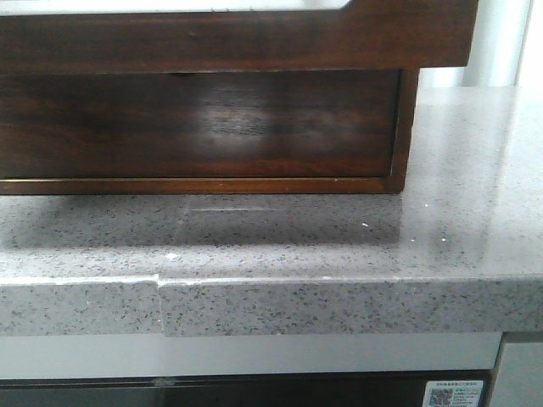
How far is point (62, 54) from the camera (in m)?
0.203
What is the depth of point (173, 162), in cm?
33.6
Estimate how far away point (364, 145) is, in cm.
33.1
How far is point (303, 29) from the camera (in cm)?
20.3
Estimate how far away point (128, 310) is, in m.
0.247
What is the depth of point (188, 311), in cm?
24.3
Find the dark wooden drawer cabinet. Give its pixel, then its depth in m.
(84, 112), 0.322 m
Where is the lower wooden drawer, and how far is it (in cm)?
(277, 125), 32.7 cm
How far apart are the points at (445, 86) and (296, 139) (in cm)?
61.3
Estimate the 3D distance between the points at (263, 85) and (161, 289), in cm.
16.8
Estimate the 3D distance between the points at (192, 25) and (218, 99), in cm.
11.9
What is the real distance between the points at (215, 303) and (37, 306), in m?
0.104
